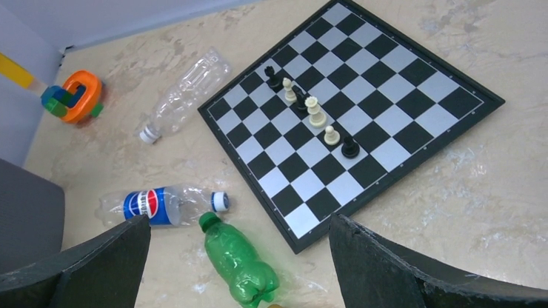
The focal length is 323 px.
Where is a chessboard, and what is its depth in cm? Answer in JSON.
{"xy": [393, 80], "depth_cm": 44.8}
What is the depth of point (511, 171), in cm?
37.0
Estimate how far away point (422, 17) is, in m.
0.485
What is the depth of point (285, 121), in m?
0.495
